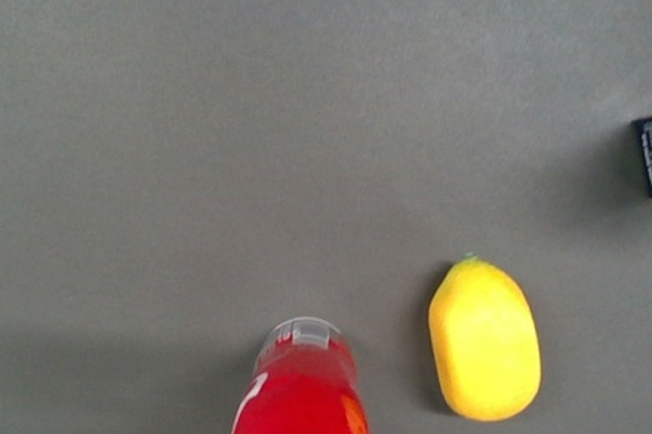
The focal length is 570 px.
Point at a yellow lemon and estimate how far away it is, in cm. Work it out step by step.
Position in the image: (483, 335)
Opposite edges: (468, 258), (500, 419)
Apparent size = sqrt((500 - 468)^2 + (419 - 258)^2) = 164 px
Real size ≈ 8.1 cm
Depth = focal length * real size / apparent size = 570 * 8.1 / 164 = 28.2 cm
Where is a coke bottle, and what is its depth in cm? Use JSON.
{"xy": [300, 430], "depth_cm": 18.6}
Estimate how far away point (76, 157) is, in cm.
30.1
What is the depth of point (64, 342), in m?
0.317
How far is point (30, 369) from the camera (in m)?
0.320
